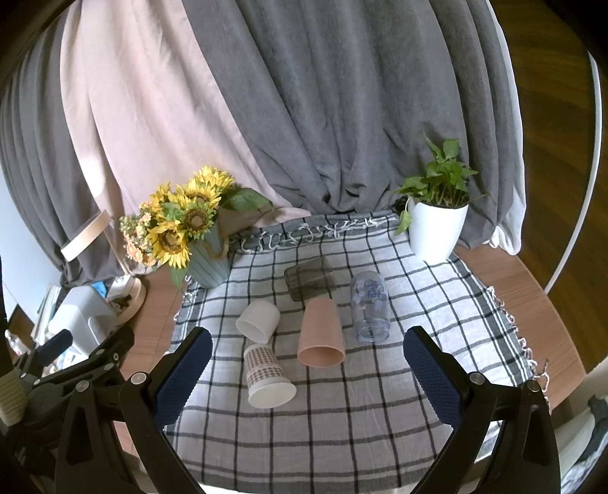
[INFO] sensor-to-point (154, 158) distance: 18.1 inches.
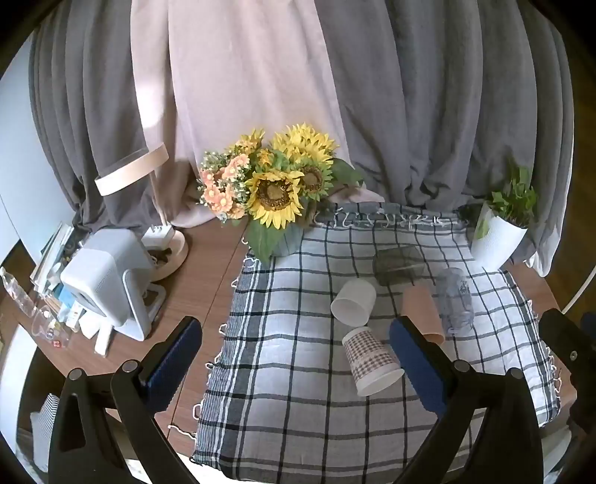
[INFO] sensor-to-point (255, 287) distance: 18.2 inches.
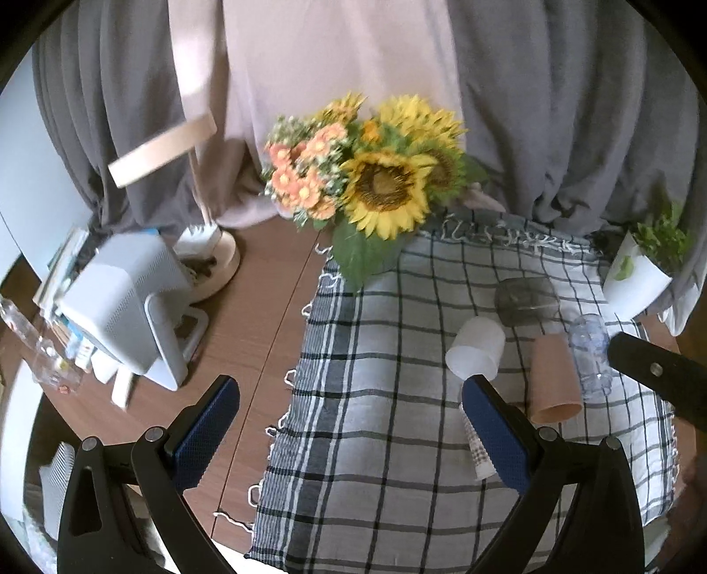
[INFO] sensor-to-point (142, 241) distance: 10.5 inches.
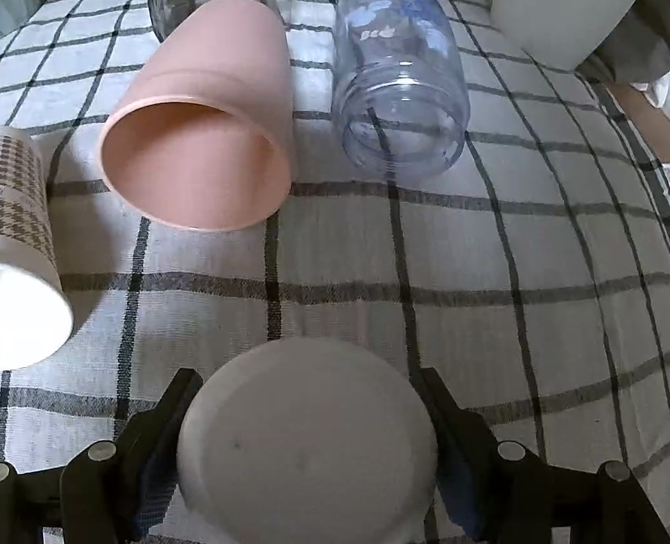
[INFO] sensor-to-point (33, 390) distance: 4.7 inches.
